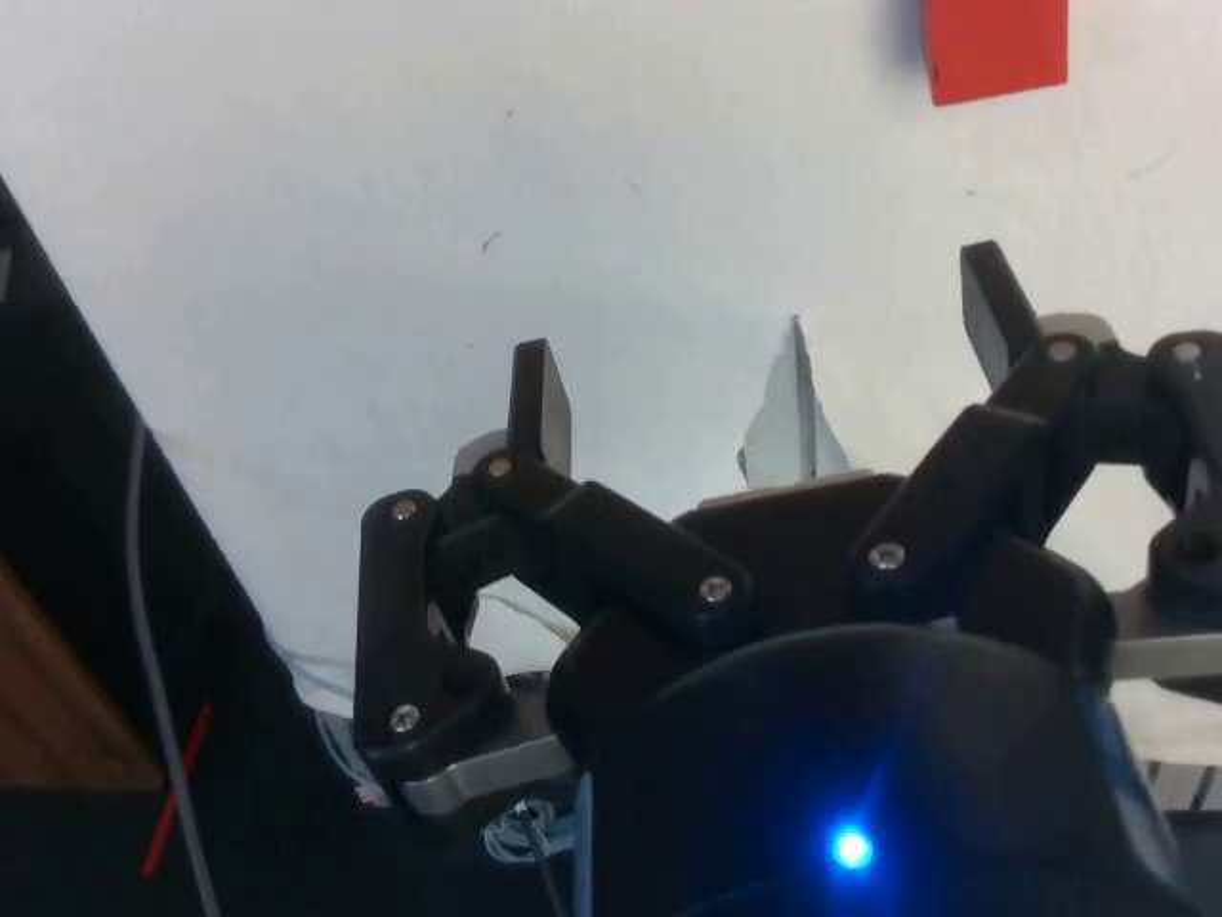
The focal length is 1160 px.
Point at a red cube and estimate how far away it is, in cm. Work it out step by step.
Pixel: (986, 46)
Edges: (927, 52), (1066, 52)
Size in the image = 1066 - 927 = 139 px
Physical size ≈ 4.9 cm
Depth = focal length · physical size / size in the image = 1160 · 4.9 / 139 = 40.9 cm
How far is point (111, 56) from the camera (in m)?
0.517
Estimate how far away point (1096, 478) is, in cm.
64.7
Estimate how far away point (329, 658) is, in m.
0.839
